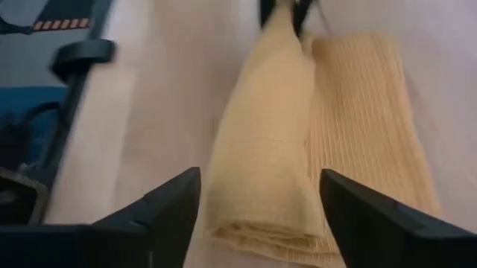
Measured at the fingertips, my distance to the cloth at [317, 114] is 88 millimetres.
